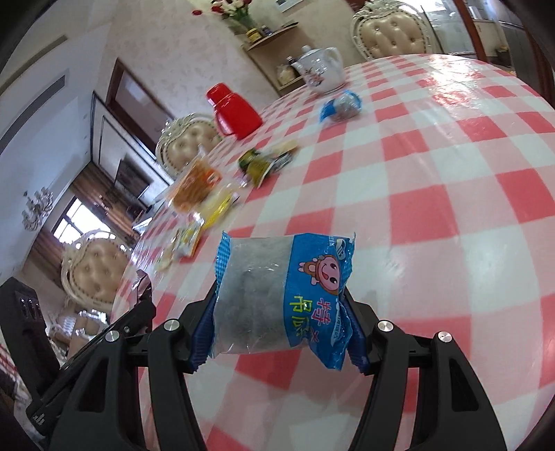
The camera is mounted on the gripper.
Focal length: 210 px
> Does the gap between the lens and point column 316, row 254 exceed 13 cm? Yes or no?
no
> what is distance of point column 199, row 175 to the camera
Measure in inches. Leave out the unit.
13.2
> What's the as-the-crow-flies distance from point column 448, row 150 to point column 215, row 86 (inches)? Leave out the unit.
30.3
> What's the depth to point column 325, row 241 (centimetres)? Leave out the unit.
10.7
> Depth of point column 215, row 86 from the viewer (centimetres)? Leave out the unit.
63.5
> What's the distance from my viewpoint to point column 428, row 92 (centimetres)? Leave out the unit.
24.7
